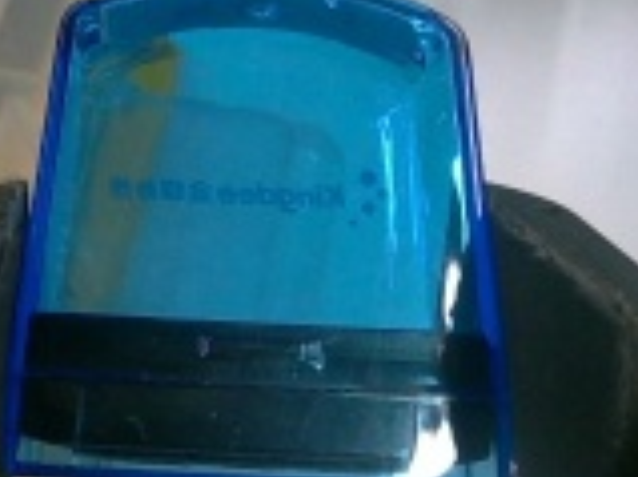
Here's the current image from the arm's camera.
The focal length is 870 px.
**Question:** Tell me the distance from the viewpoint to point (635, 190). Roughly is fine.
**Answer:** roughly 411mm

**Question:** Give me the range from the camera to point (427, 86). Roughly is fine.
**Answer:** roughly 93mm

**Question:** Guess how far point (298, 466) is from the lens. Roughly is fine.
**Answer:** roughly 80mm

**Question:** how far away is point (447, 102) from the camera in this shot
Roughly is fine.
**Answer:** roughly 93mm

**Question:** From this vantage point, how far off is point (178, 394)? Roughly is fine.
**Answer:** roughly 79mm

